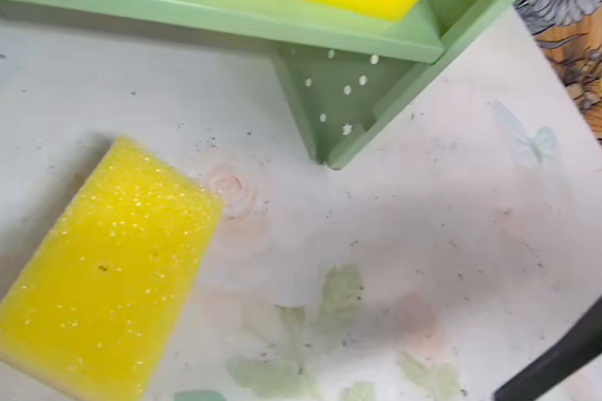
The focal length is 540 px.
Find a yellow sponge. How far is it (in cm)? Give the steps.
Pixel: (81, 323)
Edges: (50, 384), (165, 164)
Size in the image = sqrt((165 - 50)^2 + (384 - 164)^2) = 248 px
Physical size: about 11.4 cm
Depth = focal length * physical size / size in the image = 540 * 11.4 / 248 = 24.8 cm
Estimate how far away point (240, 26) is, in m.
0.22
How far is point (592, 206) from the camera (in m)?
0.59
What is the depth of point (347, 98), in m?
0.37
